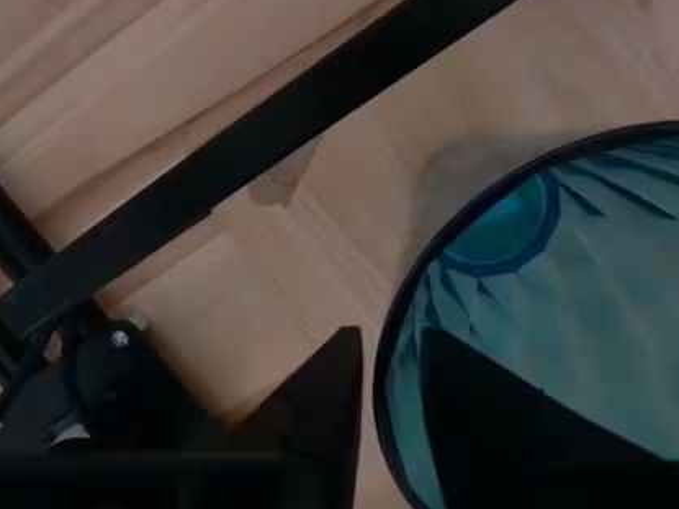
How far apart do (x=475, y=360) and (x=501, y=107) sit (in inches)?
6.61

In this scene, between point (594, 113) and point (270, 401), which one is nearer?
point (270, 401)

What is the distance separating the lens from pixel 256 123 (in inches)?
3.90

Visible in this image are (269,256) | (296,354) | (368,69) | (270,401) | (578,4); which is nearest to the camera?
(270,401)

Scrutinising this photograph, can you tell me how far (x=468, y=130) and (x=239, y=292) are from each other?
6.19 inches

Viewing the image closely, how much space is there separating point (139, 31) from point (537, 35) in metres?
0.193

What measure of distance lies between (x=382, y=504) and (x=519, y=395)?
1.011 feet

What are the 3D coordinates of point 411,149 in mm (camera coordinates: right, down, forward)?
(32, -46, 235)

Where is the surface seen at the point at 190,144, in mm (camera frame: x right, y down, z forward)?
(-81, -59, 288)

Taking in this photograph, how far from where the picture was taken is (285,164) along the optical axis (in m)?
0.243

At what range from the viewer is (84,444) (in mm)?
296

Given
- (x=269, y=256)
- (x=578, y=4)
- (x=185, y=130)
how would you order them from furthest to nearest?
(x=185, y=130), (x=269, y=256), (x=578, y=4)

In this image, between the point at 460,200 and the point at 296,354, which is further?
the point at 296,354

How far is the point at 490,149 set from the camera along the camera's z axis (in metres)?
0.232

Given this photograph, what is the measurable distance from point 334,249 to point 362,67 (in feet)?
0.533

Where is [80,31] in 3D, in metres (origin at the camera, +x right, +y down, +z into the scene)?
(-0.134, -0.115, 0.274)

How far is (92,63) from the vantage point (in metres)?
0.279

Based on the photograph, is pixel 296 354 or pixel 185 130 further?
pixel 296 354

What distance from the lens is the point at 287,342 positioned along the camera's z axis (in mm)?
315

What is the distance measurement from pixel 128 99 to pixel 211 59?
51 mm

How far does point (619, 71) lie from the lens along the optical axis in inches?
8.60

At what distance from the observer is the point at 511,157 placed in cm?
23.3

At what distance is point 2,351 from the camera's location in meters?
0.318
